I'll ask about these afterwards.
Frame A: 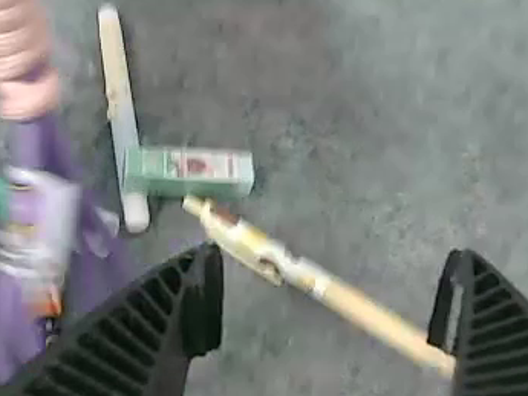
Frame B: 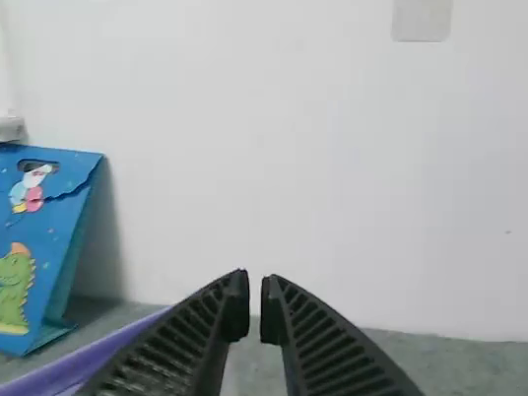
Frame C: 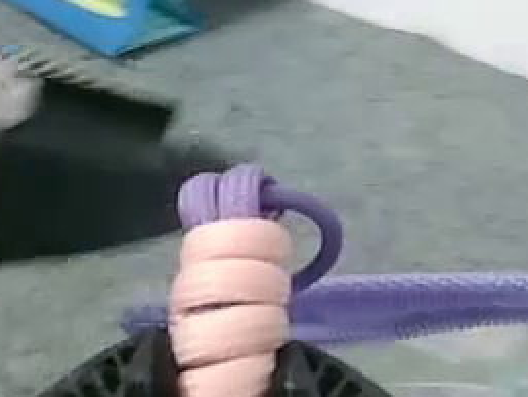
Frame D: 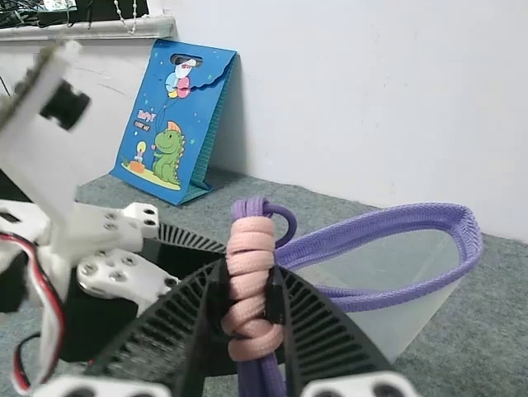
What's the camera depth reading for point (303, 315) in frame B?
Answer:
Somewhere near 10.9 cm.
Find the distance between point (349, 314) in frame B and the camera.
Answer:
Depth: 55.4 cm.
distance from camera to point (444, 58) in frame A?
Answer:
Approximately 38.0 cm.
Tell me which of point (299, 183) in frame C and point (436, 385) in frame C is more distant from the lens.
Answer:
Point (299, 183) in frame C is deeper.
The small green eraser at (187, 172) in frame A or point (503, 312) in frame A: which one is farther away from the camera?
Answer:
The small green eraser at (187, 172) in frame A is further away.
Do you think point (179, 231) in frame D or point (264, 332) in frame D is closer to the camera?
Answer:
Point (264, 332) in frame D.
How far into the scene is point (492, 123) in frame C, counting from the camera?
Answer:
52.9 cm.
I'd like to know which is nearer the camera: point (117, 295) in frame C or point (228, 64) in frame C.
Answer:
The nearer one is point (117, 295) in frame C.
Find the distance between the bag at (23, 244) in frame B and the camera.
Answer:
It's 60.6 cm away.
